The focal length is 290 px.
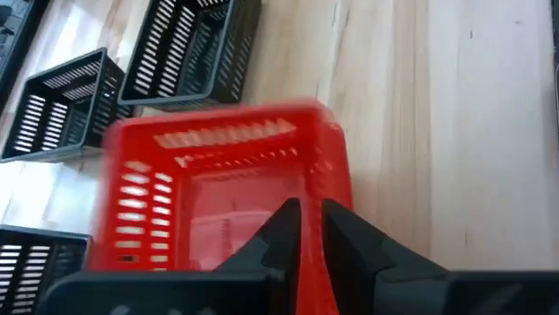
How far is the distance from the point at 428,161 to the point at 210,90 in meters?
0.173

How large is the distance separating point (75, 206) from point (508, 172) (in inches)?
16.70

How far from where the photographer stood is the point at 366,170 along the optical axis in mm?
211

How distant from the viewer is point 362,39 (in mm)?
239

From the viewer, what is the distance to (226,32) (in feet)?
0.808

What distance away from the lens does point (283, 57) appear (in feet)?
0.885

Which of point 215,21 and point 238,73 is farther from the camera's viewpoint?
point 215,21

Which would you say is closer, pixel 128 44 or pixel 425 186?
pixel 425 186

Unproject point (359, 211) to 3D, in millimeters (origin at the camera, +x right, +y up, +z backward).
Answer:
(57, -38, -206)

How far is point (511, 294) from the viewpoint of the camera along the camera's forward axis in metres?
0.035

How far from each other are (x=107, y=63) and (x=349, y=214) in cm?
32.7

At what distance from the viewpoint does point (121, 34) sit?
40.3 cm

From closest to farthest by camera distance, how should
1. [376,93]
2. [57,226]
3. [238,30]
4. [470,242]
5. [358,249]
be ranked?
[358,249] → [470,242] → [376,93] → [238,30] → [57,226]

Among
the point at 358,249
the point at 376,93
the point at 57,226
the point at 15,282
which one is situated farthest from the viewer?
the point at 57,226

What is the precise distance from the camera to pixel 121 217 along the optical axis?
16.7 cm

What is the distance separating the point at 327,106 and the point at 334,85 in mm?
19

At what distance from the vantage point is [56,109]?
390 millimetres

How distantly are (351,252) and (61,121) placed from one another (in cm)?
45.3

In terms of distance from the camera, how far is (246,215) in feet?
0.670

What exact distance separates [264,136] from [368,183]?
8.6 cm

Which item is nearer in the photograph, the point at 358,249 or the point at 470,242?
the point at 358,249

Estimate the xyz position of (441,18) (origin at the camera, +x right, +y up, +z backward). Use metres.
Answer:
(0.121, 0.104, -0.215)

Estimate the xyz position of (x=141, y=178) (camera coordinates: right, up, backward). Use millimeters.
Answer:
(-86, -13, -182)
